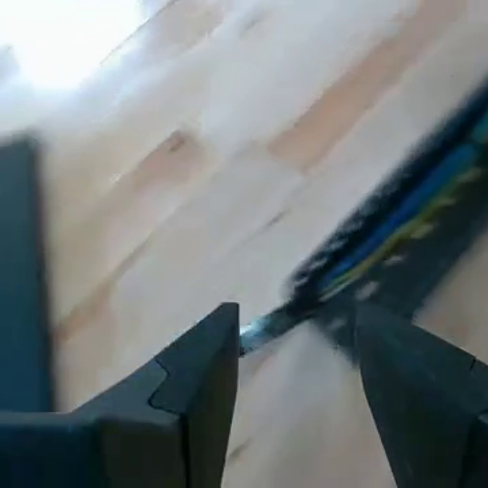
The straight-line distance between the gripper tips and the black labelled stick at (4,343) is 196 millimetres.
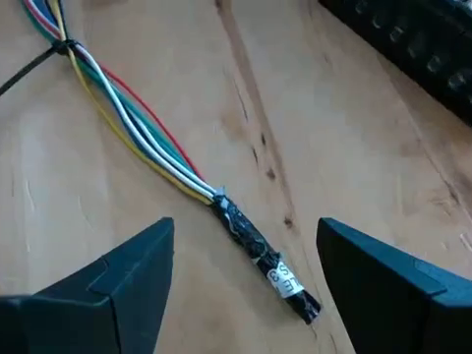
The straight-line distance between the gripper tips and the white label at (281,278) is 47 millimetres.
